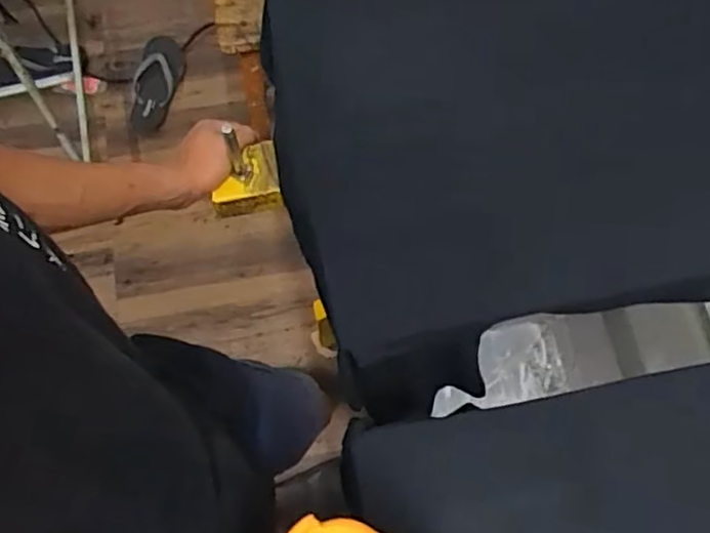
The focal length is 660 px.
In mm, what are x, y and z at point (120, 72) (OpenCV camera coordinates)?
(-602, -498, 1694)

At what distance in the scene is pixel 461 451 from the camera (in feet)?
1.791

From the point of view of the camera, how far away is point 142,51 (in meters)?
1.711

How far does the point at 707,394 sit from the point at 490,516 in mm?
201

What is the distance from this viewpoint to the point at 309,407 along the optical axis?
0.875 meters

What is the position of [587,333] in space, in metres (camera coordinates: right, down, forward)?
(0.474, 0.137, 1.344)

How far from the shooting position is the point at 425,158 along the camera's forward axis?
2.268 feet

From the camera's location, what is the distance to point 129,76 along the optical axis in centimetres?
168.9

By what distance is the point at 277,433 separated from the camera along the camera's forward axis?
2.324 ft

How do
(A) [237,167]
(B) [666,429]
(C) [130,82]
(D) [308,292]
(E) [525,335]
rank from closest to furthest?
(B) [666,429] → (A) [237,167] → (E) [525,335] → (D) [308,292] → (C) [130,82]

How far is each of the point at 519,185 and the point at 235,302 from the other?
0.918 meters

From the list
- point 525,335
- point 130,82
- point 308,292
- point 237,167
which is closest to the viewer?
point 237,167

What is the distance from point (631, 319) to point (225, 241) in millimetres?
904

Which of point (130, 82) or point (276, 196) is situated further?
point (130, 82)

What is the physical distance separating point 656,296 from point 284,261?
0.980 metres

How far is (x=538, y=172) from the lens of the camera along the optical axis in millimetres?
661

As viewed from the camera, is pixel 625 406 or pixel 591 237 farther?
pixel 591 237

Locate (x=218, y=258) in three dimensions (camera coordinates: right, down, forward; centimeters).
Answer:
(-31.5, -1.8, 152.5)

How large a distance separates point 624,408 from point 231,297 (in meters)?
1.058

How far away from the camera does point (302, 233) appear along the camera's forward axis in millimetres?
659

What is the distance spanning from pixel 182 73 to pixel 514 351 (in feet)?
3.567

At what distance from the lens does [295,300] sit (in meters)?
1.456

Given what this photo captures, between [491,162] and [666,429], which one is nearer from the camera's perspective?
[666,429]
